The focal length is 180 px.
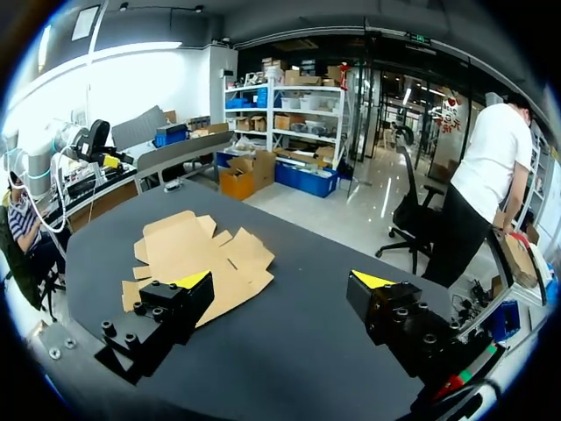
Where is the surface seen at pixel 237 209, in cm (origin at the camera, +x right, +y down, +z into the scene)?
(-15.0, -0.5, 61.0)

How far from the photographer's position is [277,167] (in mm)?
2525

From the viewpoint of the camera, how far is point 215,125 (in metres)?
2.16

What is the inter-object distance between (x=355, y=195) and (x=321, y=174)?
23.59 inches

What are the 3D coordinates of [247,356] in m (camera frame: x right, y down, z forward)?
(-0.057, 0.236, 0.226)

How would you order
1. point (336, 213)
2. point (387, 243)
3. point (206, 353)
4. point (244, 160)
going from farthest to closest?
point (244, 160) → point (336, 213) → point (387, 243) → point (206, 353)

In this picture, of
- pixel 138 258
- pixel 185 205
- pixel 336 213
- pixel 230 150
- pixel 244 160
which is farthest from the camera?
pixel 230 150

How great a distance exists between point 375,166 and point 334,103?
2081 millimetres

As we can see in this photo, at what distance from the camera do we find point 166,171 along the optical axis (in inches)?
86.66

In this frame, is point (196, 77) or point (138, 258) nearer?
point (138, 258)

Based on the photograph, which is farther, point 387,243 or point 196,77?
point 196,77

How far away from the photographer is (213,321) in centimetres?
27.6

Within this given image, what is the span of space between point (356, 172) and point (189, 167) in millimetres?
2635

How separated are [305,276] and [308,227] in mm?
1400

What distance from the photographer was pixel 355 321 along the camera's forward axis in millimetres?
283

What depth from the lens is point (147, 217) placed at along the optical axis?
534mm

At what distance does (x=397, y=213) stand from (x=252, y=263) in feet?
4.45

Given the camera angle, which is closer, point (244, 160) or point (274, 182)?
point (244, 160)

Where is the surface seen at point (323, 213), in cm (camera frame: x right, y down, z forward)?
(44.9, 3.0, 198.5)

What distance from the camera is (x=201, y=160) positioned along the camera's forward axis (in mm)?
2880

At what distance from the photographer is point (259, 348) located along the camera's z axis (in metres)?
0.24

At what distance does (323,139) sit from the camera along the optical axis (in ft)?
7.42

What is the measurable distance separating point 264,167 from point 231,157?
0.81 m
